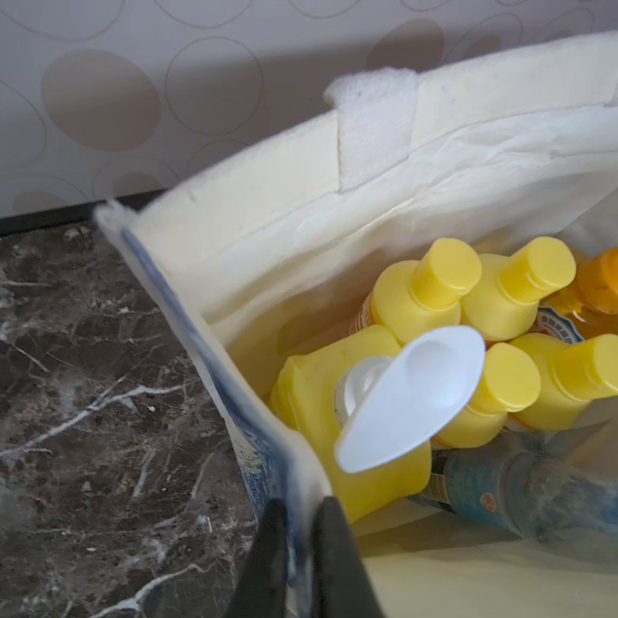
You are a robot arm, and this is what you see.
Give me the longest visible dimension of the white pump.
close to 4.7 centimeters
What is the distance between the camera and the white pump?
Approximately 10.1 centimeters.
